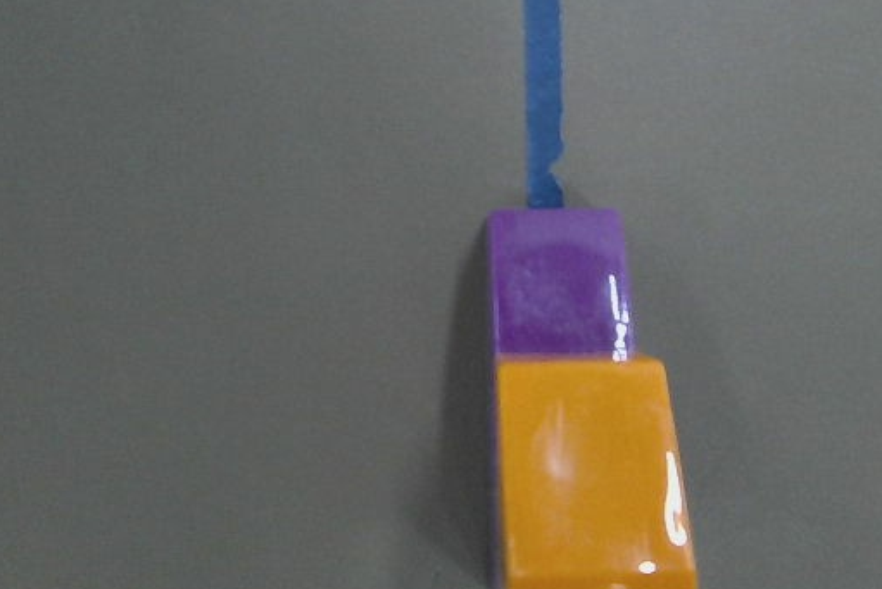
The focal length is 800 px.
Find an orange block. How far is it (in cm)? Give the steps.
Position in the image: (596, 525)
Edge pixels: (501, 496), (682, 490)
Span in the image = √((682 - 501)² + (496 - 490)²) = 181 px
Real span ≈ 3.3 cm
Depth = focal length × real span / span in the image = 800 × 3.3 / 181 = 14.6 cm
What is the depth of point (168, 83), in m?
0.20
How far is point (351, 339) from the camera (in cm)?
20.0
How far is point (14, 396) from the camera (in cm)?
19.2
